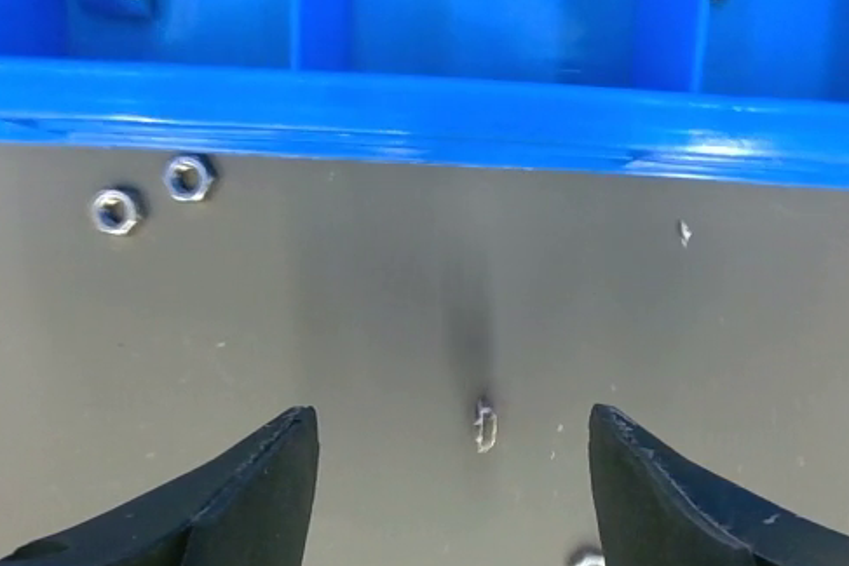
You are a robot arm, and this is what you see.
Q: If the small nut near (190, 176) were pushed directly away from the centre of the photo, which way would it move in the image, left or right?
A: left
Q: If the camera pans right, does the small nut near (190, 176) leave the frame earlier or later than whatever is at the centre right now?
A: earlier
